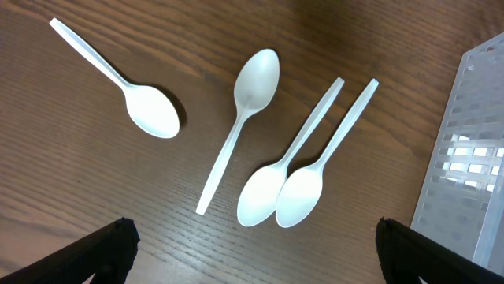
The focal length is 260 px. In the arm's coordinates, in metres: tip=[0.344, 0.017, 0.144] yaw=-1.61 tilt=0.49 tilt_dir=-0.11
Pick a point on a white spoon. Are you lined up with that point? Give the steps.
White spoon: pixel (302, 189)
Going straight down, the gripper lands at: (246, 184)
Error right in the picture ≈ 0.052 m
Error up in the picture ≈ -0.004 m
Picture right, in the arm's axes = (cos(yaw), sin(yaw)) = (cos(-1.61), sin(-1.61)) = (-0.039, -0.999)
Picture up, in the arm's axes = (-sin(yaw), cos(yaw)) = (0.999, -0.039)
Move = error right · picture right + error up · picture up = 0.052 · (-0.039, -0.999) + (-0.004) · (0.999, -0.039) = (-0.006, -0.052) m
Target = tip + move = (0.344, 0.017) + (-0.006, -0.052) = (0.338, -0.035) m
Length of the move = √((-0.006)² + (-0.052)²) = 0.052 m
Lined up (within 0.02 m)? 0.052 ≥ 0.02, so no
